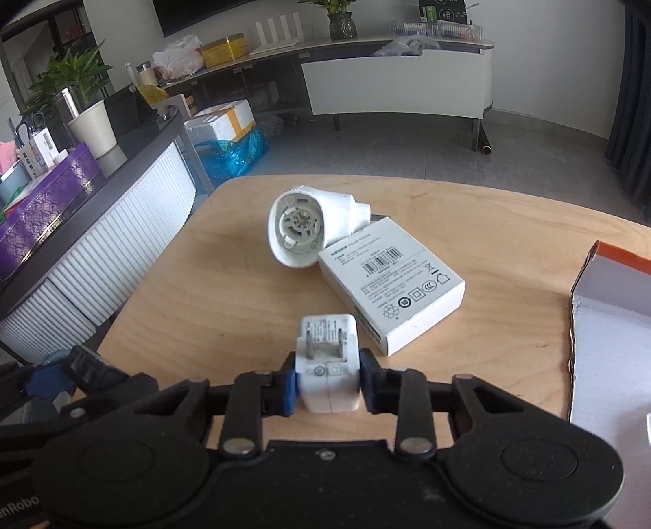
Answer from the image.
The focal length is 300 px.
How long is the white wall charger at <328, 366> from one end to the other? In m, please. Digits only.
0.043
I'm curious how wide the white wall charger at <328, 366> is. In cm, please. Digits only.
2.5
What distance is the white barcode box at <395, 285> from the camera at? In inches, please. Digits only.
6.6
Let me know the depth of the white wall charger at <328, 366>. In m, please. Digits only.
0.115
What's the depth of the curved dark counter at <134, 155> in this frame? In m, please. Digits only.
0.372
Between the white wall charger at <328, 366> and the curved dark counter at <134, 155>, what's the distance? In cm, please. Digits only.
46.2
